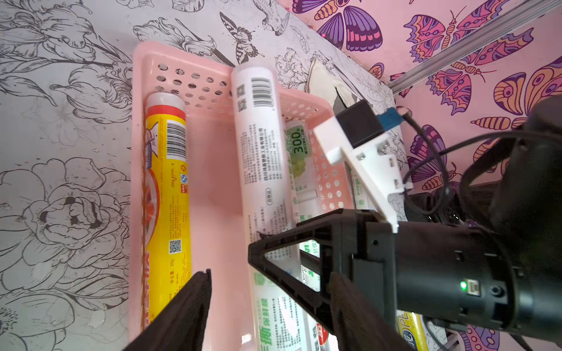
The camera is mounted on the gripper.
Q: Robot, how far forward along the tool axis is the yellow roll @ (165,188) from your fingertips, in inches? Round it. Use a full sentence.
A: The remaining forward travel before the fingers are even with the yellow roll @ (165,188) is 4 inches.
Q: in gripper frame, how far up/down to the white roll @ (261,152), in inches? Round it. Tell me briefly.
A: It's 1 inch up.
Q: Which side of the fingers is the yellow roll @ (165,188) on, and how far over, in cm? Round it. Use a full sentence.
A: Measured left/right from the fingertips, the yellow roll @ (165,188) sits 10 centimeters to the left.
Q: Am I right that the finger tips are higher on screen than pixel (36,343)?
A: Yep.
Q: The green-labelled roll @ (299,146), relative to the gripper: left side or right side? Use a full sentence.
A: In this image, the green-labelled roll @ (299,146) sits on the gripper's right.
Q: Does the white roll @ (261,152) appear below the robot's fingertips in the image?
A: Nope.
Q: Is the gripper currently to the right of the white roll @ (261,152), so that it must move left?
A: Yep.
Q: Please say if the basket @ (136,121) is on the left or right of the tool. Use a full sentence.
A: In the photo, the basket @ (136,121) is found to the left of the gripper.
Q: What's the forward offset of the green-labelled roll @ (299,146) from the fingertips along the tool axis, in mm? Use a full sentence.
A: The approach-axis offset between the TCP and the green-labelled roll @ (299,146) is 221 millimeters.
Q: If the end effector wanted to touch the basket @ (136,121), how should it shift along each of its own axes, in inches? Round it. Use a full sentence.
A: Move 4 inches to the left, 2 inches up and 3 inches forward.
